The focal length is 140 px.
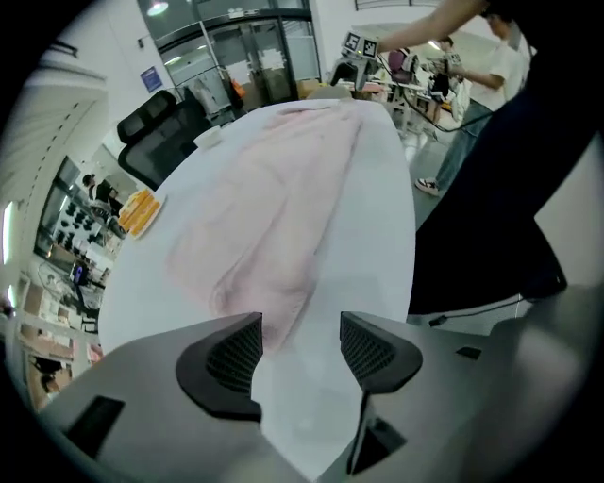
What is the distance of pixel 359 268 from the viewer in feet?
0.426

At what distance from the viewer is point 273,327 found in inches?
4.64

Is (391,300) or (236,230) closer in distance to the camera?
(391,300)

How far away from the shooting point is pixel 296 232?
160mm

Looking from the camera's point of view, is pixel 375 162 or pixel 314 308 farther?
pixel 375 162

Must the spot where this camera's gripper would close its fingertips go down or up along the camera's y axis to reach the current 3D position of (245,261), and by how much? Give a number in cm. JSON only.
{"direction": "up", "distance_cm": 3.1}

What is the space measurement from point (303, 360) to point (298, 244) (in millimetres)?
112

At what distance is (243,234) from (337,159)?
18.8cm

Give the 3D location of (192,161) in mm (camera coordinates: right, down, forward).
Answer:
(-361, -265, 363)

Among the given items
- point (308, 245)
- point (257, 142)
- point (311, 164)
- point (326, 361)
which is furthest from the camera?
point (257, 142)

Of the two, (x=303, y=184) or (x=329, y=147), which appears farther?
(x=329, y=147)

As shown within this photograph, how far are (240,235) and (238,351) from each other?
0.132 m

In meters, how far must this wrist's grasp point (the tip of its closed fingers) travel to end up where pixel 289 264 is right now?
0.050

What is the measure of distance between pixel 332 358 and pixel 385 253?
0.110 m

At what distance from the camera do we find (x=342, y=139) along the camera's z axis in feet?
0.806

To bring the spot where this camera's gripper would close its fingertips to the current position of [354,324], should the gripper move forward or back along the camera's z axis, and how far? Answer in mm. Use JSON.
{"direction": "back", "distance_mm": 20}

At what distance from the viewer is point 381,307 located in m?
0.110

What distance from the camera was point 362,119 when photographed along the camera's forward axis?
29.7cm

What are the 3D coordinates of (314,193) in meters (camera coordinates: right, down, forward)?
(0.018, -0.064, 0.183)

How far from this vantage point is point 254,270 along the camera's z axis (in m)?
0.147

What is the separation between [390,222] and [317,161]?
151mm

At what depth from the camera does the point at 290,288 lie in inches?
5.22

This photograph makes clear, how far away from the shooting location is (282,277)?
13.8cm

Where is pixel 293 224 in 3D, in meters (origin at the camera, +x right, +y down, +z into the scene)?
(-0.009, -0.021, 0.166)

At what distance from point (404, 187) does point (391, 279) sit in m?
0.137

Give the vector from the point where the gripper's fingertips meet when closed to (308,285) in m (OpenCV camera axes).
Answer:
(-0.002, -0.012, 0.021)

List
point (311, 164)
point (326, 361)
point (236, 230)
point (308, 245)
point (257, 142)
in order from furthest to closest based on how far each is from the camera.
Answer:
point (257, 142) → point (311, 164) → point (236, 230) → point (308, 245) → point (326, 361)
